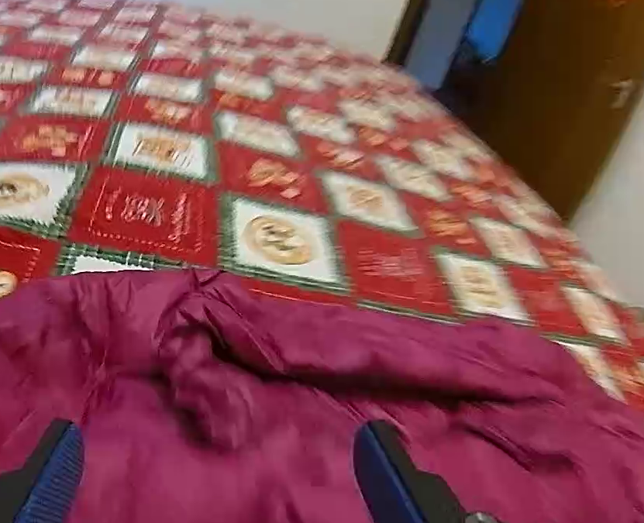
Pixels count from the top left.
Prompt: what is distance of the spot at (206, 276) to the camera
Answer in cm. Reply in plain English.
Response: By my estimate, the spot at (206, 276) is 23.7 centimeters from the camera.

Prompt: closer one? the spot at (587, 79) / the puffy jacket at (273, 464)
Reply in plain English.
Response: Between the spot at (587, 79) and the puffy jacket at (273, 464), the one that comes first in depth is the puffy jacket at (273, 464).

